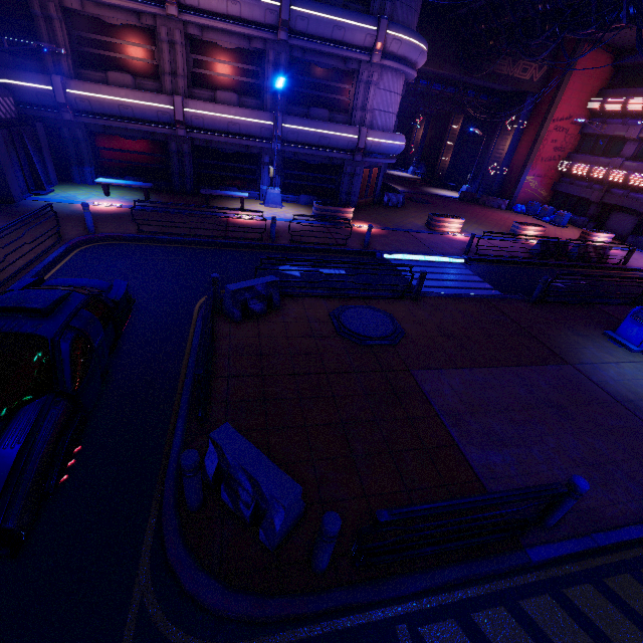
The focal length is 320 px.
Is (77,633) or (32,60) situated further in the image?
(32,60)

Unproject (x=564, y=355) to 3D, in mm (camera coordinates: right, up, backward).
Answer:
(7063, -980, -9359)

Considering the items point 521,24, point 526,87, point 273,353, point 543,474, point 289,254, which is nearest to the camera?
point 543,474

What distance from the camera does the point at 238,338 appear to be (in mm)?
7844

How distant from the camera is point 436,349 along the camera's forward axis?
8.67 meters

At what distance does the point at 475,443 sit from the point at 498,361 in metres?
3.33

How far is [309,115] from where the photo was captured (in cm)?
1812

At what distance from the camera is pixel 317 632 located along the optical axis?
145 inches

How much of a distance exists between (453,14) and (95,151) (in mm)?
25237

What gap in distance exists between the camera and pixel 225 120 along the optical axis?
16.7m

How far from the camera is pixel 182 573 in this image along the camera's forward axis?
3.82 meters

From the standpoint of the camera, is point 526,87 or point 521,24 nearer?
point 521,24

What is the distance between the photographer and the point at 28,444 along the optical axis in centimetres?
389

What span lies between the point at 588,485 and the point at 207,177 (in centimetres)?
2098

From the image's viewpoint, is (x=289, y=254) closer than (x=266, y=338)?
No

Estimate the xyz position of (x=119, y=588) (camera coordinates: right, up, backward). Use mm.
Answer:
(-2375, -3129, -3771)

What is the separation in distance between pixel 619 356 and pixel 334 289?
901 cm

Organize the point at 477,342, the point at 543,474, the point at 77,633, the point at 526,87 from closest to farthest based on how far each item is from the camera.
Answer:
the point at 77,633
the point at 543,474
the point at 477,342
the point at 526,87

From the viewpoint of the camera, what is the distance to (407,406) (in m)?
6.69

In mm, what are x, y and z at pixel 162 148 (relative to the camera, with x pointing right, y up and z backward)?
(-8830, 9610, -17828)

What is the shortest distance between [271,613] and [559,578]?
4.03m

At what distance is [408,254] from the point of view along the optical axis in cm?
1520

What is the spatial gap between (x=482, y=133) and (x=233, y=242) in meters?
33.6
